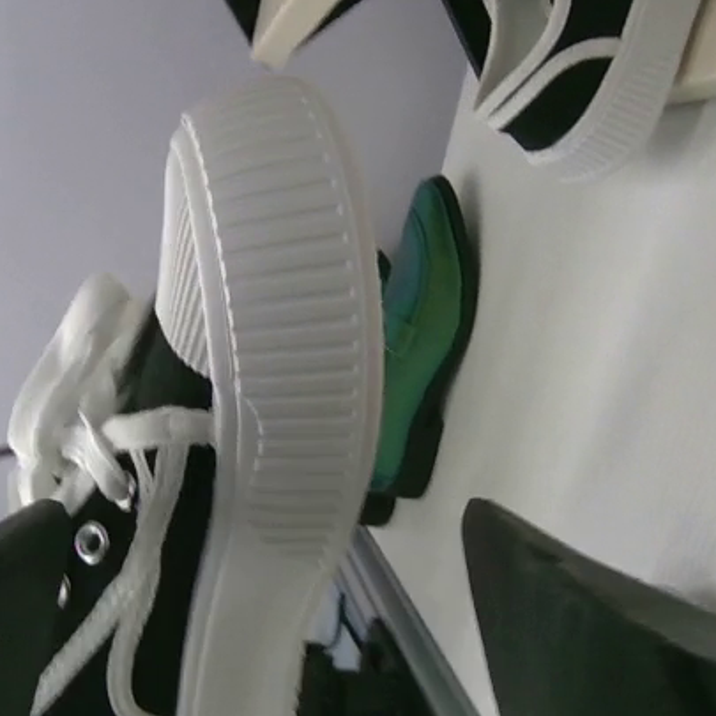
how far left-right is the black-and-white sneaker @ (154, 448) relative to the hand
I need it in millimeters. Roughly is fine.
left by 26
How far are the pincers' tips from the sole @ (280, 285)? I need it in millimeters. Roughly is fine. Number only.
49
Estimate how much forward motion is left before the fingertips draw even with the black-and-white sneaker @ (154, 448). I need it in millimeters. Roughly is fine. Number only.
18
